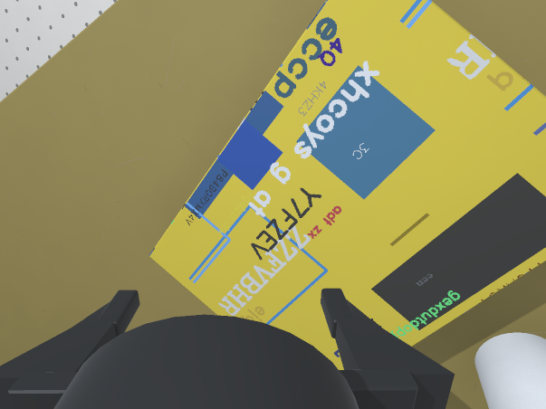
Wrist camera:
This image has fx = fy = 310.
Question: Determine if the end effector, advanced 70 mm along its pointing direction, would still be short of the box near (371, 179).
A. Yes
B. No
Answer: B. No

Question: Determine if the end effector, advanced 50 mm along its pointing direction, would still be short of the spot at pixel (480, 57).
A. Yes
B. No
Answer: B. No

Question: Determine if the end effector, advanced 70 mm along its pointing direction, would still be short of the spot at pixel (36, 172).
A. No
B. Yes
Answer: B. Yes

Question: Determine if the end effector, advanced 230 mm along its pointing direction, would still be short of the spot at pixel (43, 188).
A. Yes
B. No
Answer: B. No

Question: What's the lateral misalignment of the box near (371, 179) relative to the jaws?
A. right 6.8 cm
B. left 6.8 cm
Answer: A. right 6.8 cm

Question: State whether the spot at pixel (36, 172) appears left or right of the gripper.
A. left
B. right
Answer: A. left

